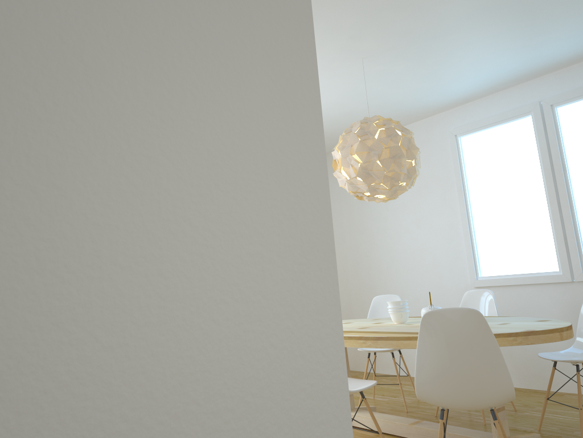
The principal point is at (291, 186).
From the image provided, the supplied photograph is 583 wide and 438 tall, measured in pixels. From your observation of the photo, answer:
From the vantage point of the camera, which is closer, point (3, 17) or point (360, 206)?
point (3, 17)

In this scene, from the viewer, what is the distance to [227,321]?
343mm

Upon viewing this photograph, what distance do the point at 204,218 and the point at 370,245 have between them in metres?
5.72

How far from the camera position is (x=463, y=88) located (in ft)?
15.2

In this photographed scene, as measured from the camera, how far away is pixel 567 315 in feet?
13.8

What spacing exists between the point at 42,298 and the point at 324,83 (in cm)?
412

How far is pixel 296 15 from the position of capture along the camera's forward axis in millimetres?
448

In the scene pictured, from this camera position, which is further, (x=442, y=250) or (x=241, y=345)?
(x=442, y=250)

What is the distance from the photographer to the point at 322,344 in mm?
392

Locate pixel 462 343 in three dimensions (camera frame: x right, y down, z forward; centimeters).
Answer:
(75, 69, 222)

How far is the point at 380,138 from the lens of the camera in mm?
3424

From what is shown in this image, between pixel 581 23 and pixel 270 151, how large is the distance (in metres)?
3.94

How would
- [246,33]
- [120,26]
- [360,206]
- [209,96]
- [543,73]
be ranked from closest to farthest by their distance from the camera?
[120,26] → [209,96] → [246,33] → [543,73] → [360,206]

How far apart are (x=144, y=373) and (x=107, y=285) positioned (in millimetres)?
57

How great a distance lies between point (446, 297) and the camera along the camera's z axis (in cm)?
512

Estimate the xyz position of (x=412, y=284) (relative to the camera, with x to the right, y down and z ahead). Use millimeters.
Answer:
(1308, 1055, 5450)

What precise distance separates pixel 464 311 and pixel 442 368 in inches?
11.3

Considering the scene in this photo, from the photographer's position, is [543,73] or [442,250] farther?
[442,250]

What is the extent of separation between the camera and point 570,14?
11.2 feet

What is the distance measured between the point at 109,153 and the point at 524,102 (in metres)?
4.91

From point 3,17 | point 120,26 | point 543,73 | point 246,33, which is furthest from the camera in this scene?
point 543,73

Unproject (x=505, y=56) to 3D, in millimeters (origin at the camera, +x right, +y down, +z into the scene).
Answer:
(1708, -1040, 4027)

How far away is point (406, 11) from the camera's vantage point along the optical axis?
3.22 m
